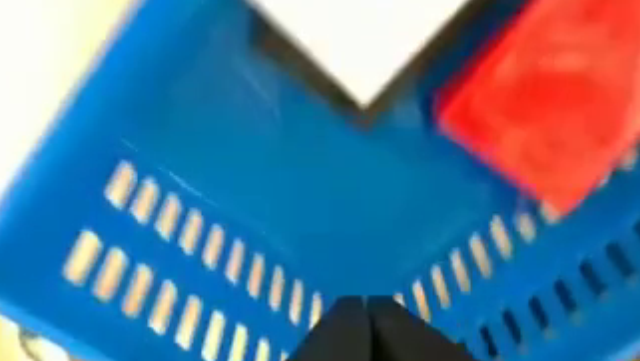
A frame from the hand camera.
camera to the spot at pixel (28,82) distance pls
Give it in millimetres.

About 155 millimetres.

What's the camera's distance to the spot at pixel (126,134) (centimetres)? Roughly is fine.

16 centimetres from the camera.

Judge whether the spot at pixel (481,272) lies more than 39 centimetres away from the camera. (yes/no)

no

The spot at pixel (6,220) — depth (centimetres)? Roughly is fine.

11 centimetres from the camera.

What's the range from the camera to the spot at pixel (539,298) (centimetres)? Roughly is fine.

Estimated at 15 centimetres.

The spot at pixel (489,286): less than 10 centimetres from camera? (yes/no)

no

